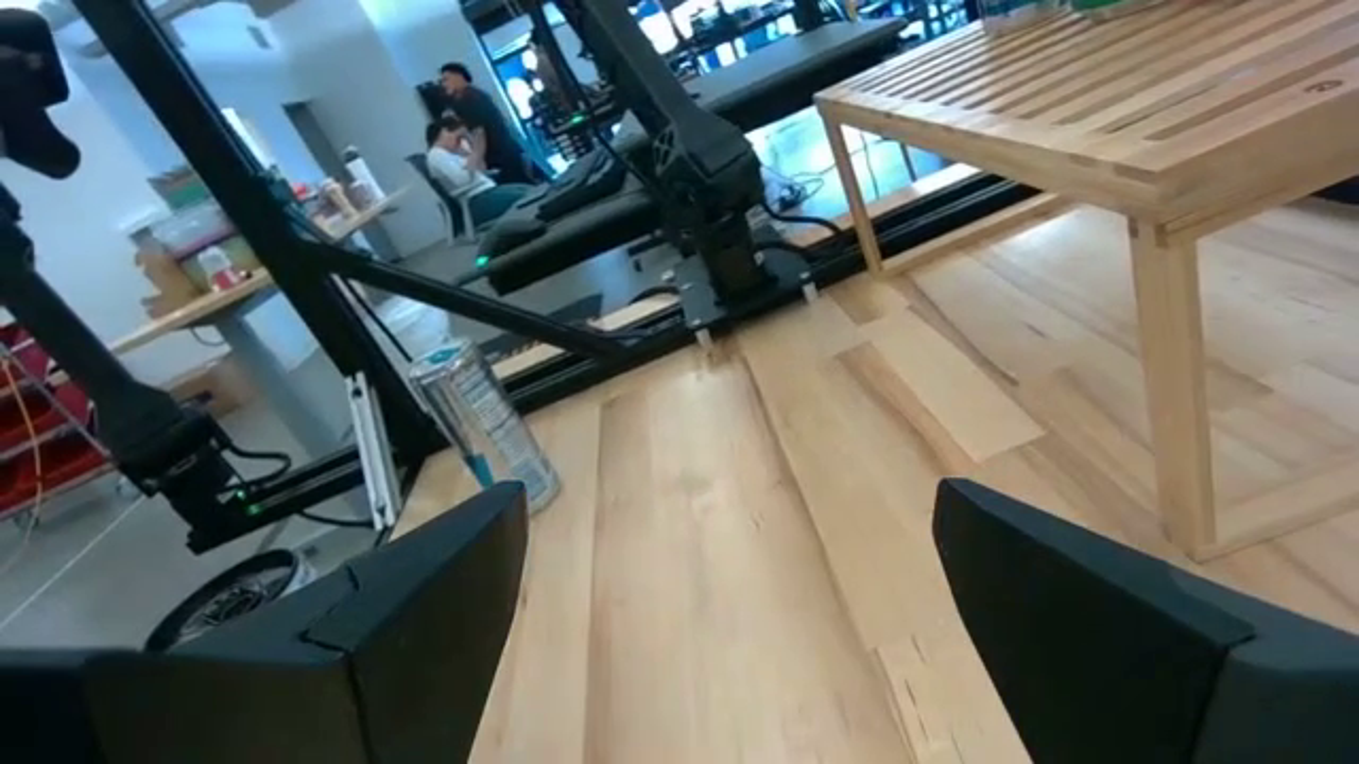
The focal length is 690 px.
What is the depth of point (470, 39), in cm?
456.3
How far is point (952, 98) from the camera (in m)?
0.368
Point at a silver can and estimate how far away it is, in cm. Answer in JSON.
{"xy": [455, 383], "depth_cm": 46.2}
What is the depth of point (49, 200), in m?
3.130
